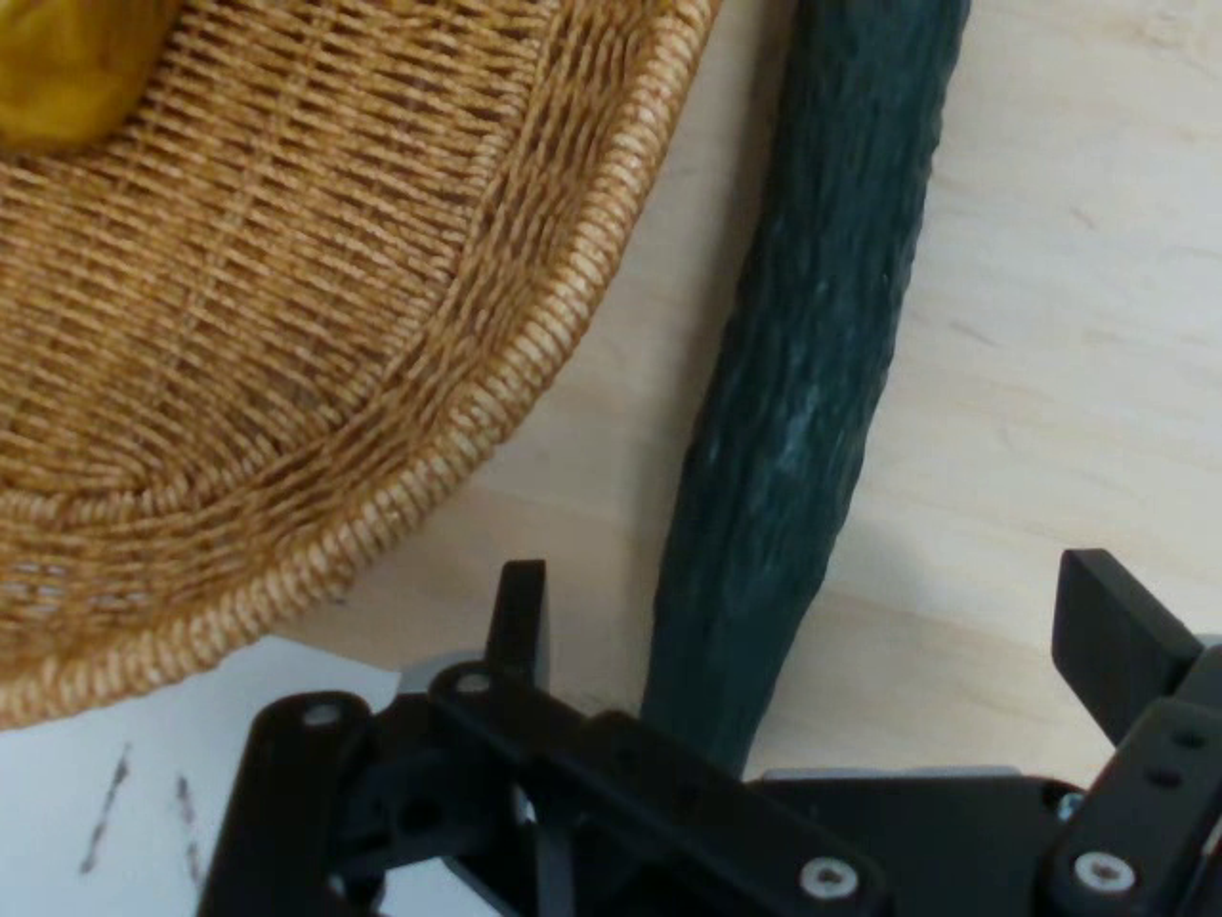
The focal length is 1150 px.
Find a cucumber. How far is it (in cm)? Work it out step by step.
Position in the image: (802, 383)
Edges: (720, 353), (881, 394)
Apparent size = √((881 − 720)² + (394 − 353)²) = 166 px
Real size ≈ 3.3 cm
Depth = focal length × real size / apparent size = 1150 × 3.3 / 166 = 22.9 cm
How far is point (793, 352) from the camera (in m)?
0.22
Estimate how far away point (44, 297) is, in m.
0.27
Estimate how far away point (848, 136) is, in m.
0.23
